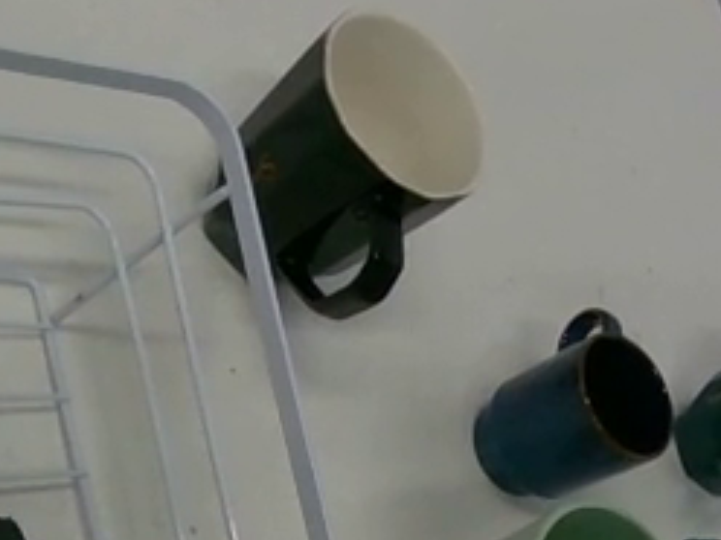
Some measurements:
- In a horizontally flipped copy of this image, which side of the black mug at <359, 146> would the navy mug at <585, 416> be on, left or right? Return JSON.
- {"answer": "left"}
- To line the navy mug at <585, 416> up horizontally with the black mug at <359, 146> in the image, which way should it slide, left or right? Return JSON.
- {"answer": "left"}
